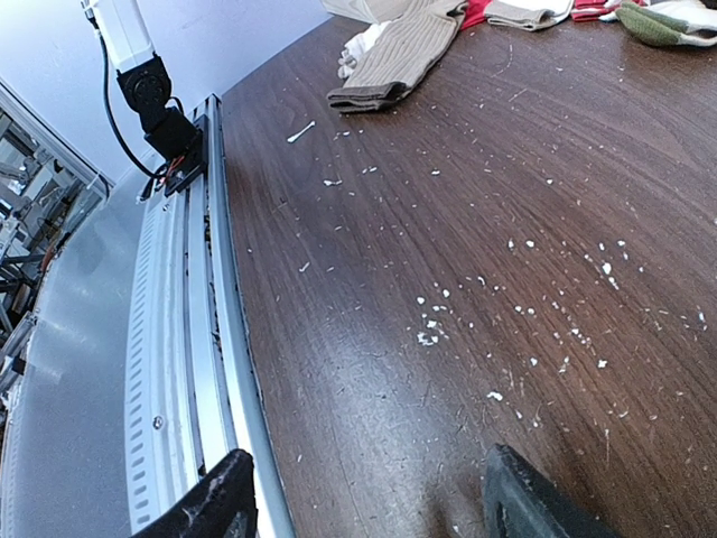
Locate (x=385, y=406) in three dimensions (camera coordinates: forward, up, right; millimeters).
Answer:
(164, -63, 10)

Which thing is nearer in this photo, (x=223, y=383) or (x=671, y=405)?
(x=671, y=405)

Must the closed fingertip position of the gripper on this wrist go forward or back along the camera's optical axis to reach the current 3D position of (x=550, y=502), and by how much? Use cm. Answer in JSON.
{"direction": "back", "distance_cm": 3.0}

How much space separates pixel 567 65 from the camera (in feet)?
0.744

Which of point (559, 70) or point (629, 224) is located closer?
point (629, 224)

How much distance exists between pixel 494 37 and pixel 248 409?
0.356 m

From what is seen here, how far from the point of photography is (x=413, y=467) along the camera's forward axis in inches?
5.60

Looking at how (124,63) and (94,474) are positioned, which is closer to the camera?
(94,474)

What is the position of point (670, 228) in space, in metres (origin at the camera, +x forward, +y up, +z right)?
(0.137, 0.018, 0.143)

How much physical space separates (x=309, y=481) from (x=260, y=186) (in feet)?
0.829

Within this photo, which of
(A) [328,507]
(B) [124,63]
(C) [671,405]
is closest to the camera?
(C) [671,405]

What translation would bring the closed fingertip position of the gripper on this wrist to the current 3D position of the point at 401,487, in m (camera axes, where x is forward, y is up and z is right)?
(0.048, -0.037, 0.014)

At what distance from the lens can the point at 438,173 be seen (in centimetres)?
22.9

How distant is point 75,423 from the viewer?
28.2 centimetres

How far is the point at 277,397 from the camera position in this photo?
0.641 feet

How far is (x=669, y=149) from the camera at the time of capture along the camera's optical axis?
0.155 meters

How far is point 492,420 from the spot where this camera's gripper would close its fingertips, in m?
0.068

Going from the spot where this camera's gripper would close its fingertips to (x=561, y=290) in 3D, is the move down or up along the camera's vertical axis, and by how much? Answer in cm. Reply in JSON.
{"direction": "up", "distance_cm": 4.4}

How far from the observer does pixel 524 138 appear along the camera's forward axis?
210 mm

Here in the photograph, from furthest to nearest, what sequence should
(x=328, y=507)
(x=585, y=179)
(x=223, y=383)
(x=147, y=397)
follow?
1. (x=147, y=397)
2. (x=223, y=383)
3. (x=585, y=179)
4. (x=328, y=507)

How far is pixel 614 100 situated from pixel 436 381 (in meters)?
0.204

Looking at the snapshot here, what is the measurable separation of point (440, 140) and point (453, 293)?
0.118m

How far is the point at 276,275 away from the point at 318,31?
1.618ft

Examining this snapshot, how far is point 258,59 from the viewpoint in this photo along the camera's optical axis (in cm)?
60.6

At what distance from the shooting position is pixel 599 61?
8.43 inches

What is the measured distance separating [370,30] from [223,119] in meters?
0.257

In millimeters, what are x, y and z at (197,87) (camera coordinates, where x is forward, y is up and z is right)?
(619, 337, -314)
